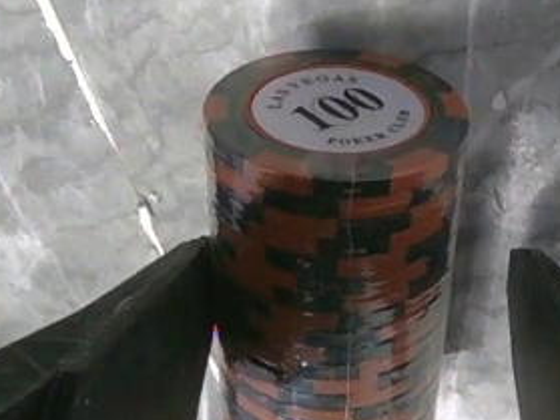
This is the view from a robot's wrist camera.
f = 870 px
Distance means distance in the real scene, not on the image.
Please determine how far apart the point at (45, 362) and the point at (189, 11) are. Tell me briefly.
Looks like 8.3 cm.
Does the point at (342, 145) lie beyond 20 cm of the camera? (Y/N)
N
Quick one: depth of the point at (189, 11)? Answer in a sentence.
That's 15.9 cm.
